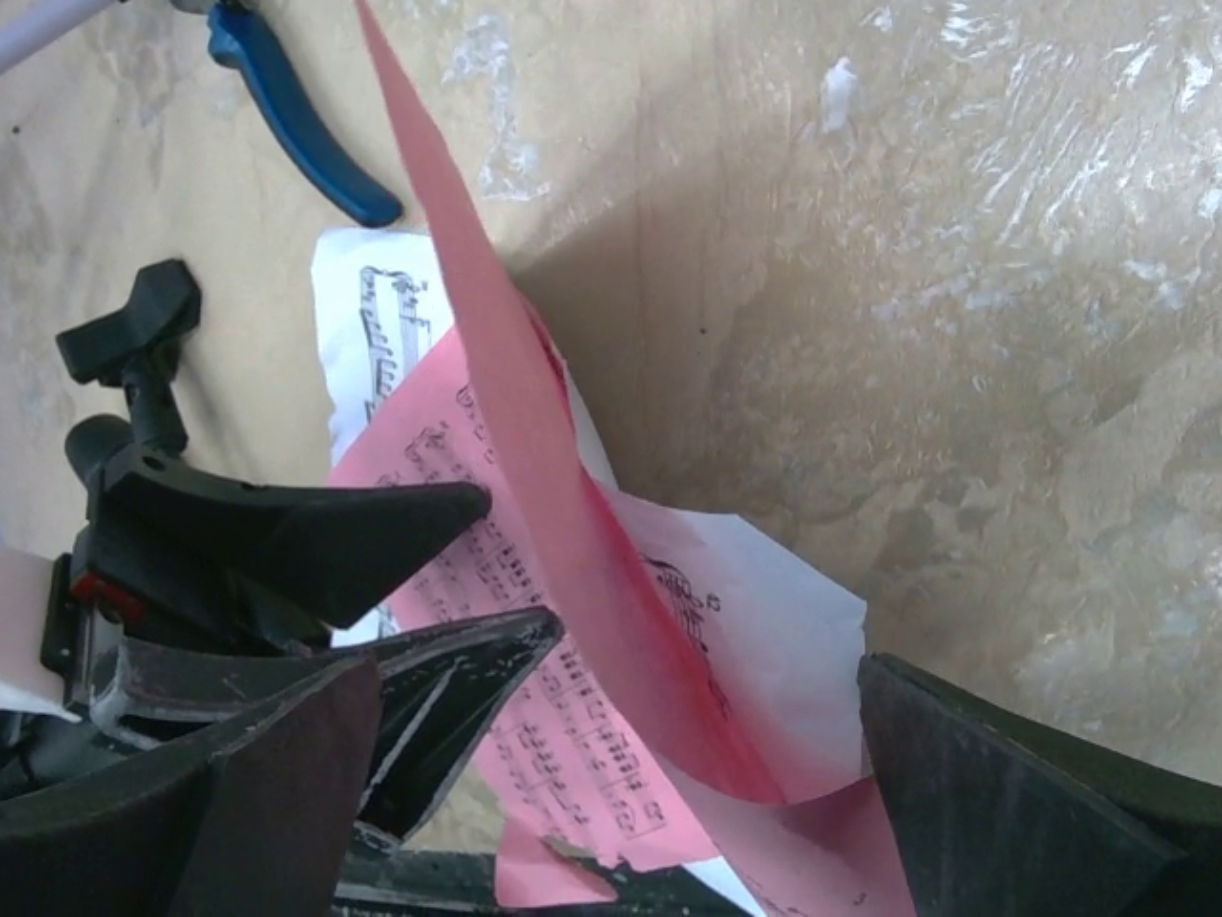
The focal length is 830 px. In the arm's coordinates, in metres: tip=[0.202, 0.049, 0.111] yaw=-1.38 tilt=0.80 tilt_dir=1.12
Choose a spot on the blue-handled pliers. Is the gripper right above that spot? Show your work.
Blue-handled pliers: pixel (243, 46)
Spot straight below the gripper: (865, 514)
Offset right in the image ≈ -0.243 m
Offset up in the image ≈ 0.140 m
Image right, in the arm's axes = (cos(yaw), sin(yaw)) = (cos(-1.38), sin(-1.38)) = (0.190, -0.982)
Image up, in the arm's axes = (-sin(yaw), cos(yaw)) = (0.982, 0.190)
Move = offset right × image right + offset up × image up = -0.243 × (0.190, -0.982) + 0.140 × (0.982, 0.190) = (0.091, 0.265) m
Target = tip + move = (0.202, 0.049) + (0.091, 0.265) = (0.293, 0.314) m
Length of the move = √(0.091² + 0.265²) = 0.280 m
Lined up (within 0.02 m)? 0.280 ≥ 0.02, so no
